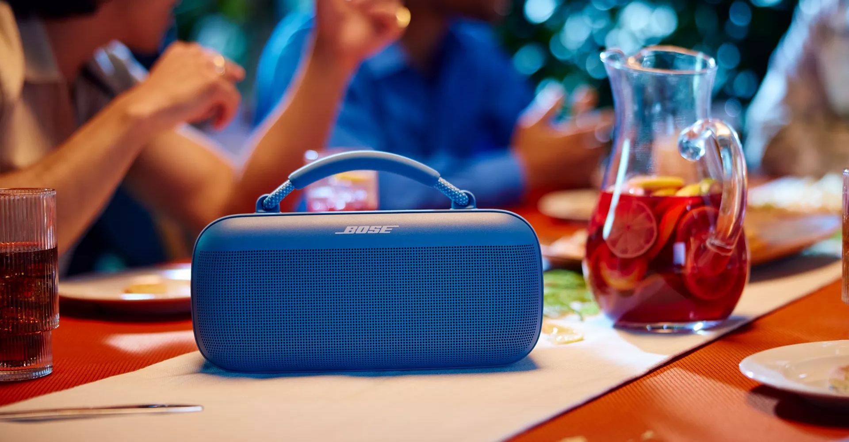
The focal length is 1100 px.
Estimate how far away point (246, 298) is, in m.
0.88
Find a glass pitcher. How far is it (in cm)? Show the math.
Location: (667, 200)
Endpoints: (667, 47), (670, 332)
Span in the image = sqrt((670 - 667)^2 + (332 - 47)^2) = 285 px
Physical span: about 25.5 cm
Distance = focal length * physical span / span in the image = 1100 * 25.5 / 285 = 98.4 cm
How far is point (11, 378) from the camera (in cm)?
87.9
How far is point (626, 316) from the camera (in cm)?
99.1
